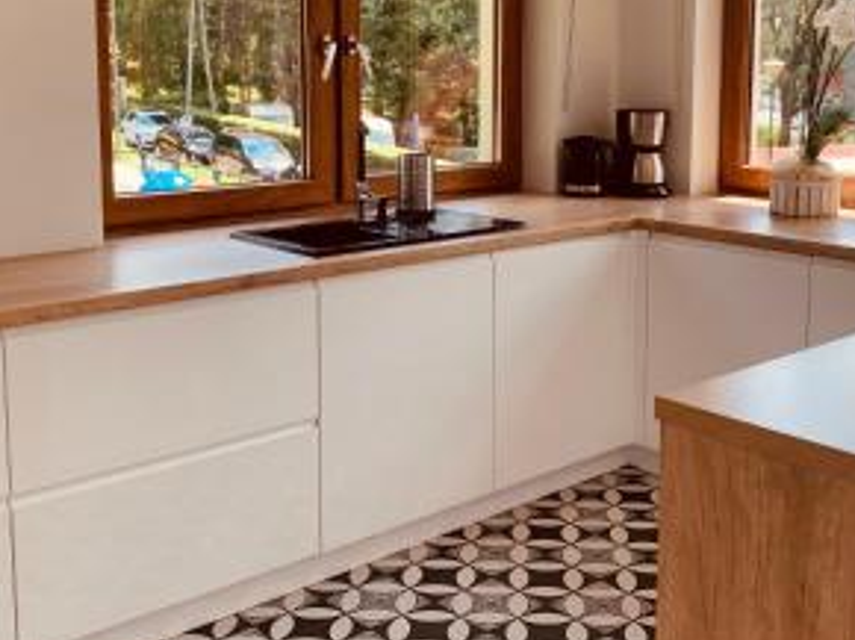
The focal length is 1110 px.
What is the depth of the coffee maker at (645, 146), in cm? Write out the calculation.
Opposite edges: (640, 107), (642, 197)
Real size ≈ 30.3 cm
Apparent size = √((642 - 640)² + (197 - 107)²) = 90 px
Distance = focal length × real size / apparent size = 1110 × 30.3 / 90 = 373.7 cm
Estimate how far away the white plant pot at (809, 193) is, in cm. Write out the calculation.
Opposite edges: (769, 189), (841, 189)
Real size ≈ 21.1 cm
Apparent size = 841 - 769 = 72 px
Distance = focal length × real size / apparent size = 1110 × 21.1 / 72 = 325.3 cm
